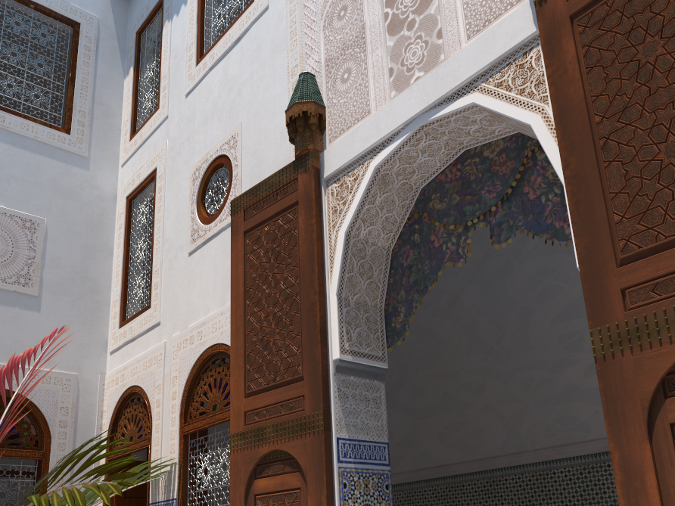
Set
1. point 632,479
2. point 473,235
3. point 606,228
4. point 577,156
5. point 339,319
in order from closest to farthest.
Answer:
point 632,479, point 606,228, point 577,156, point 339,319, point 473,235

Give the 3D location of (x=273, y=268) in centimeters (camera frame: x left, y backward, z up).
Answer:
(28, -288, -7)

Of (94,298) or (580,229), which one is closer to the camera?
(580,229)

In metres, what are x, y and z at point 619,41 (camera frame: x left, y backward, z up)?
(-0.75, -1.86, 0.56)

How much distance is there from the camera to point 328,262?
107 inches

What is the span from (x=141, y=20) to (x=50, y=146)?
1.28m

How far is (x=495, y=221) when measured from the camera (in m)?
2.47

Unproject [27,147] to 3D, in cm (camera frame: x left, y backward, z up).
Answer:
(206, -456, 69)

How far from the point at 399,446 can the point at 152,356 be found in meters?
2.35

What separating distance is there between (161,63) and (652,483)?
421 centimetres

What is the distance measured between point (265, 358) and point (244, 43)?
6.25 feet

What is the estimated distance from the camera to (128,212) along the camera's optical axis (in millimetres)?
4635

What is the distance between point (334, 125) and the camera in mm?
2931

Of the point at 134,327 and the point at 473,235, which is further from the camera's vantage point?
the point at 473,235

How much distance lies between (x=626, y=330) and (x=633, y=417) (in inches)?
8.3

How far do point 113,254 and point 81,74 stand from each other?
1.38m

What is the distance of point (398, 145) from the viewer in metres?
2.57

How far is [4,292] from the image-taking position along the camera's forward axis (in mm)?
4081

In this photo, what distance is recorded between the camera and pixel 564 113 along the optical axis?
193cm

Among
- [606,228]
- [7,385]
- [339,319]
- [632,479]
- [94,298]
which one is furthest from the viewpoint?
[94,298]

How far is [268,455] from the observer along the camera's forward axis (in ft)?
8.44

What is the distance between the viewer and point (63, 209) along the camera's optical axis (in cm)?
456

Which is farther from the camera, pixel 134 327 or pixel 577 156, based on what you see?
pixel 134 327
